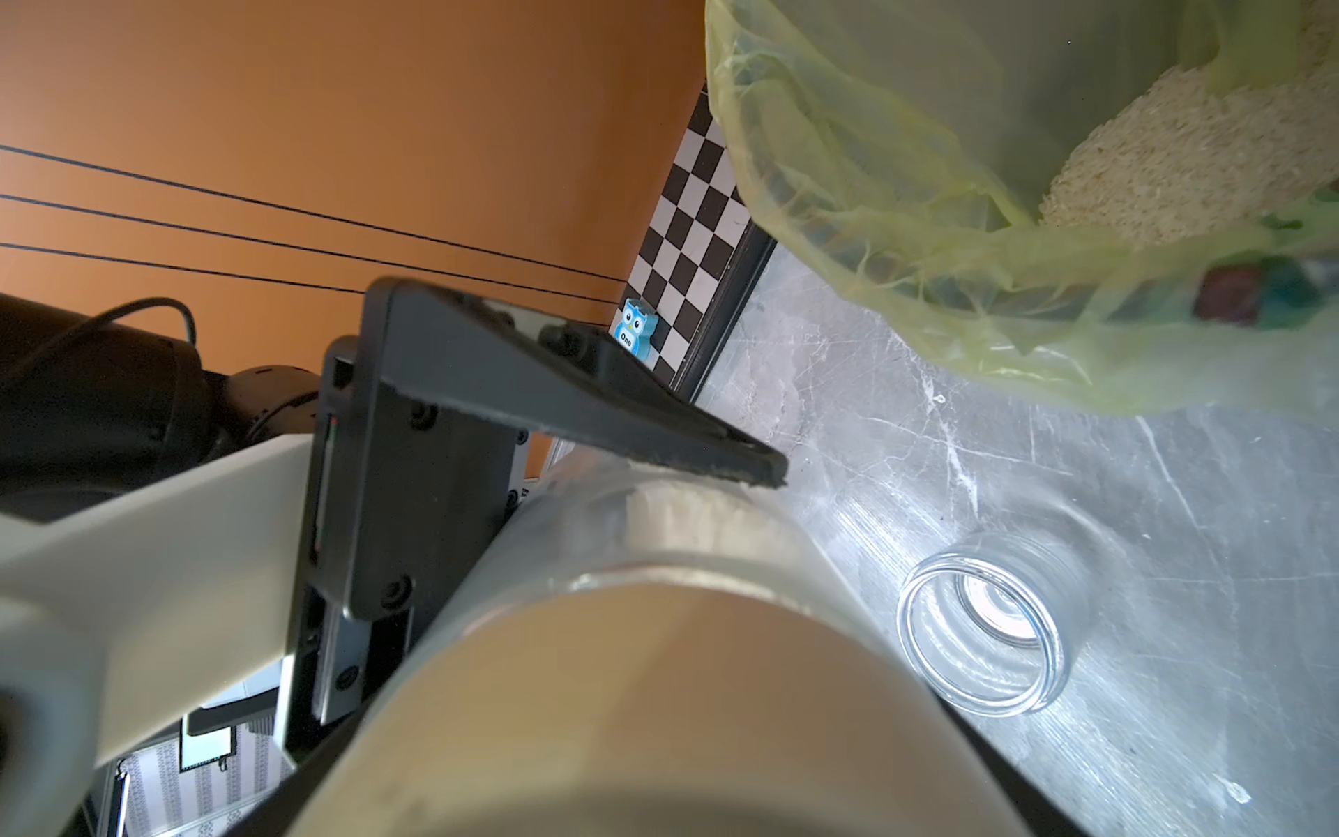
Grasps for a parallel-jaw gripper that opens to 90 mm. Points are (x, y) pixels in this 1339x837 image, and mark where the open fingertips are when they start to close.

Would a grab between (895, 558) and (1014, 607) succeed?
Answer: No

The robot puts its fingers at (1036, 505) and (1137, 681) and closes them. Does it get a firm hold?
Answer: No

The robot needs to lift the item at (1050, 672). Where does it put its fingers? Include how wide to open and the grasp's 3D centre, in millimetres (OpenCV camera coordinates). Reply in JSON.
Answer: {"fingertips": [[992, 599], [1016, 533]], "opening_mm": 41, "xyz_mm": [207, 87, 278]}

